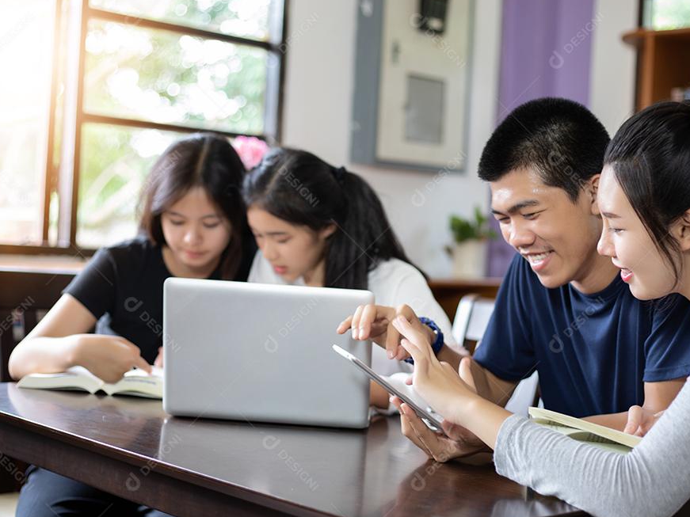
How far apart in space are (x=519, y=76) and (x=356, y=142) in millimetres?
1026

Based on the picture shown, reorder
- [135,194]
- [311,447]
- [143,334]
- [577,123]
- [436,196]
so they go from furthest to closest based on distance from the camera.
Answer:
[436,196] > [135,194] > [143,334] > [577,123] > [311,447]

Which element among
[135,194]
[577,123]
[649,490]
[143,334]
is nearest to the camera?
[649,490]

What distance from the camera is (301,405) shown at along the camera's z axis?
55.2 inches

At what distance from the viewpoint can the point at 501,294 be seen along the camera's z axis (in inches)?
65.7

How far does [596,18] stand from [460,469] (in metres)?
3.70

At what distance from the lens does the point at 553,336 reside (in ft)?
5.14

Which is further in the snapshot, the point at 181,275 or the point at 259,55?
the point at 259,55

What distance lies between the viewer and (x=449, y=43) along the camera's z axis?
4233 millimetres

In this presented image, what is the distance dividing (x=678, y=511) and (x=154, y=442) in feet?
2.20

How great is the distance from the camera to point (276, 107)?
12.4 feet

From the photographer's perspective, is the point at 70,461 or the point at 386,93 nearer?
the point at 70,461

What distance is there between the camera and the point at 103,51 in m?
3.43

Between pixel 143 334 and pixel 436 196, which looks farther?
pixel 436 196

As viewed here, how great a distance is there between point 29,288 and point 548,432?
1365mm

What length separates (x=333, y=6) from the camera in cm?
389

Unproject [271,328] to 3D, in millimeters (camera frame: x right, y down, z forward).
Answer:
(-111, 105, 1387)

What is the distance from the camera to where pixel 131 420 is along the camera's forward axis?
1.40 meters

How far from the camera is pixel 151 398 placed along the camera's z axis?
1.64 metres

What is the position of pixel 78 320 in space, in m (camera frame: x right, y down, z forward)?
(-0.57, 0.13, 1.98)

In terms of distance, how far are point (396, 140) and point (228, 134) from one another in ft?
2.55

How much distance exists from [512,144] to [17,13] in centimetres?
231

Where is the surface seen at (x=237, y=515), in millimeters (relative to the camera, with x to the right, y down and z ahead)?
(-120, 288, 1029)
